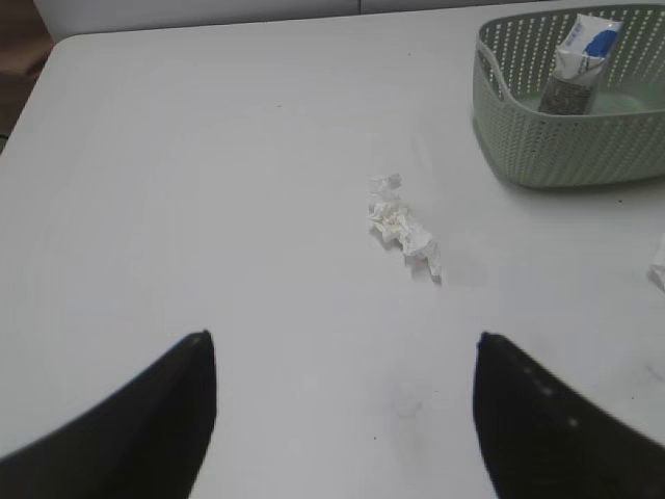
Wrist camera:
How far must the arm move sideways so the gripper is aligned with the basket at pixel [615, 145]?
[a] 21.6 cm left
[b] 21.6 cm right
b
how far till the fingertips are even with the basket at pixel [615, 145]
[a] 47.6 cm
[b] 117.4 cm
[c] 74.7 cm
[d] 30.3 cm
d
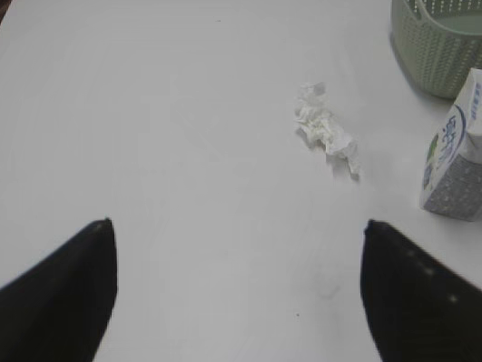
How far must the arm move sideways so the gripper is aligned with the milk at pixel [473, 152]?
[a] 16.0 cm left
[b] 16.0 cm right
b
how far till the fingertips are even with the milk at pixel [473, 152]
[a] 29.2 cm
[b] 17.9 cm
b
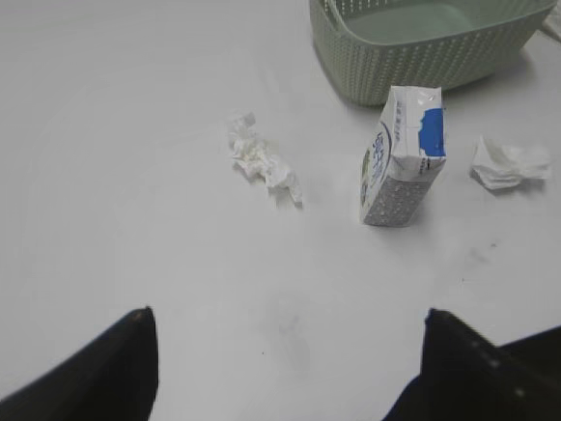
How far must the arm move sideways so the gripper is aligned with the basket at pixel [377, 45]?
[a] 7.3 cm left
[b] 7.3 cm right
b
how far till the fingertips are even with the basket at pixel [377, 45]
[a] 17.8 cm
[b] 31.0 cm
b
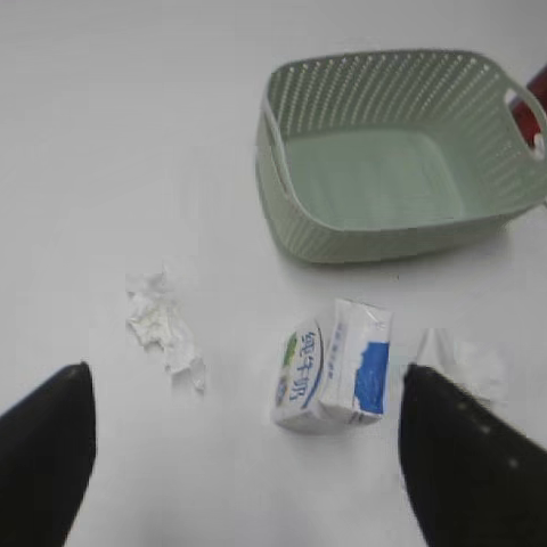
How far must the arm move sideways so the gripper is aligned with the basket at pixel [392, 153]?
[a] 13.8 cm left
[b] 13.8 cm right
b
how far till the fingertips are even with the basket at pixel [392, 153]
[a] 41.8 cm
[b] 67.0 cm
a
